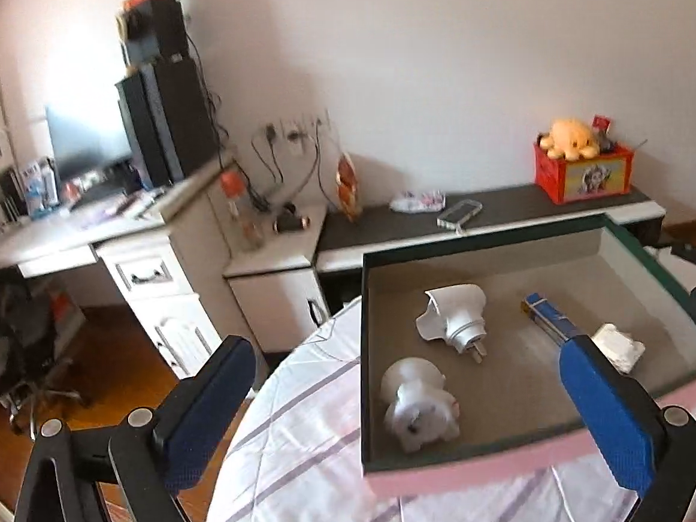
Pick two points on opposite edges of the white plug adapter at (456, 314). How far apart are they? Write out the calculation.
Real span ≈ 5.4 cm
Edge pixels: (447, 344), (467, 284)
Span in the image = √((467 − 447)² + (344 − 284)²) = 63 px
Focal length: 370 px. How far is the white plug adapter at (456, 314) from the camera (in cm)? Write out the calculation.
Distance = focal length × real span ÷ span in the image = 370 × 5.4 ÷ 63 = 31.7 cm
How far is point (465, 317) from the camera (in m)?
0.294
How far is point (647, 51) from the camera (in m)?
1.097
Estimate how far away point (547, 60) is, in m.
1.125
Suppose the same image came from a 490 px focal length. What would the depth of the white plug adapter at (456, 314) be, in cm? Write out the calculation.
Distance = focal length × real span ÷ span in the image = 490 × 5.4 ÷ 63 = 42.0 cm
